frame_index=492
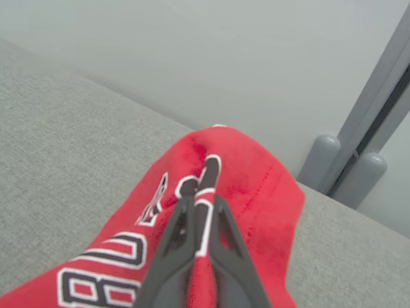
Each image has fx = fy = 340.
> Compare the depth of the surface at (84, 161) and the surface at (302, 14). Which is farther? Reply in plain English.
The more distant is the surface at (302, 14).
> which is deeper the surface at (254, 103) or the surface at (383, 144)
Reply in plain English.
That's the surface at (254, 103).
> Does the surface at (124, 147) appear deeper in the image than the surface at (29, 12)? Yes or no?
no
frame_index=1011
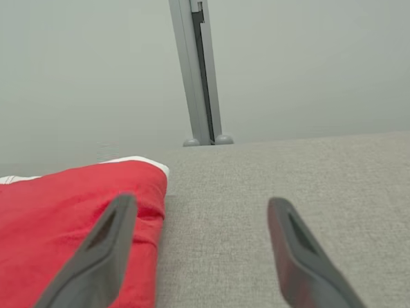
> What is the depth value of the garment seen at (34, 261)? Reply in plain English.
Estimated at 190 mm.
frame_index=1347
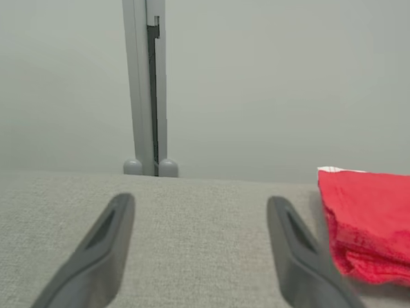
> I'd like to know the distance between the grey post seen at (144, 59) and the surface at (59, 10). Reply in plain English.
Best guess: 152 mm.
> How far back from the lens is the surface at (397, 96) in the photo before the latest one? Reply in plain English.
The surface at (397, 96) in the photo before the latest one sits about 632 mm away.
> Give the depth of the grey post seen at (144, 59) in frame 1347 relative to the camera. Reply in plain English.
Roughly 592 mm from the viewpoint.
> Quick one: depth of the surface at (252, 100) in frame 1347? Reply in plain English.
The camera is 605 mm from the surface at (252, 100) in frame 1347.
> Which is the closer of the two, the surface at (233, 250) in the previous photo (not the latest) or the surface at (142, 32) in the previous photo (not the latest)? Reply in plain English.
The closer one is the surface at (233, 250) in the previous photo (not the latest).
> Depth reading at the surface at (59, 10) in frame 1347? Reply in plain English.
Looks like 560 mm.
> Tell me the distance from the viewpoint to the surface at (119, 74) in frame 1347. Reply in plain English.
About 598 mm from the camera.
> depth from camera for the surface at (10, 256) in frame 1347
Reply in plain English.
Looks like 233 mm.
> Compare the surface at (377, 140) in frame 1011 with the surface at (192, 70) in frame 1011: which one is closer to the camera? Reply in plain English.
That would be the surface at (377, 140) in frame 1011.
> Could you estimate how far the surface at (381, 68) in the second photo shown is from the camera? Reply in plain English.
Depth: 615 mm.
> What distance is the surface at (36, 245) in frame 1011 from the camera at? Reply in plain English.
Its depth is about 201 mm.
